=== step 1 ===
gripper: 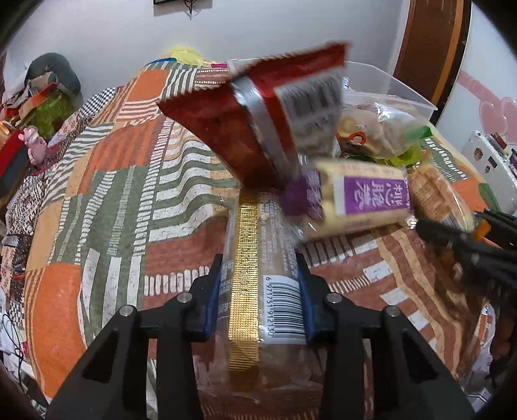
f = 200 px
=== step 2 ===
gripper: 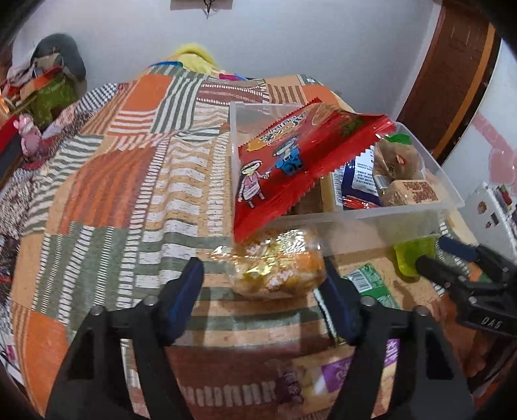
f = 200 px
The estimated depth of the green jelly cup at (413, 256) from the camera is 15 cm.
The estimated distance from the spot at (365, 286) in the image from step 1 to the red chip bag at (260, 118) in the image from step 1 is 11 cm.
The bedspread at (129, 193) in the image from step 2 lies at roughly 21 cm from the camera.
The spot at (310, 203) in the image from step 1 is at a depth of 12 cm.
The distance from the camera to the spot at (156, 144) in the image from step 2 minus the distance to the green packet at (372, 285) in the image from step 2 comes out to 17 cm.
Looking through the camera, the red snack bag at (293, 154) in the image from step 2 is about 9 cm away.
